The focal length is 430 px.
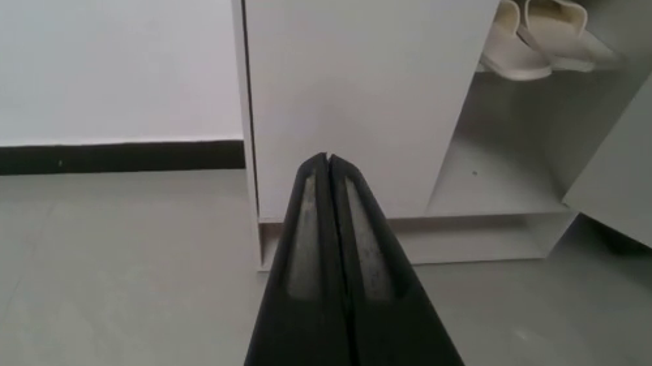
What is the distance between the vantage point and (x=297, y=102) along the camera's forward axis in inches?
18.51

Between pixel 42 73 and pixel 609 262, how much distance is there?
1050mm

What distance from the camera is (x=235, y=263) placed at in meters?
0.730

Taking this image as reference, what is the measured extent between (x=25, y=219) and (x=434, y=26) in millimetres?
774

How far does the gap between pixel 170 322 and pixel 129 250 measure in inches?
6.42

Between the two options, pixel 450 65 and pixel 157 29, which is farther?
pixel 157 29

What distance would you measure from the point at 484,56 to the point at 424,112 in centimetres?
12.4

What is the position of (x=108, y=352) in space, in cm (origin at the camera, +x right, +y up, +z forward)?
(-32.2, -25.2, 61.0)

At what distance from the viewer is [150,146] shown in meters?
0.820

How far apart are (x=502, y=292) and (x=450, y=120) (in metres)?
0.374

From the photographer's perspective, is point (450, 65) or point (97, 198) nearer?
point (450, 65)

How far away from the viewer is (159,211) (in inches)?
31.14

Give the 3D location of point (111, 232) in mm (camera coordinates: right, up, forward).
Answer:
(-389, -90, 752)

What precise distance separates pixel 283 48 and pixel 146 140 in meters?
0.502

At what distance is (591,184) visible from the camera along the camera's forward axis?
644 millimetres

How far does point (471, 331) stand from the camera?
0.688 metres

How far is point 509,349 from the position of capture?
676mm

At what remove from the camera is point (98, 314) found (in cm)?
64.8

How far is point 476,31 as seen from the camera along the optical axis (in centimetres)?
44.2

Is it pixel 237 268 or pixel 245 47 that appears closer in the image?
pixel 245 47

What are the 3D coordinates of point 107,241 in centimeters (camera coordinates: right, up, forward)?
(-39.0, -10.5, 73.9)
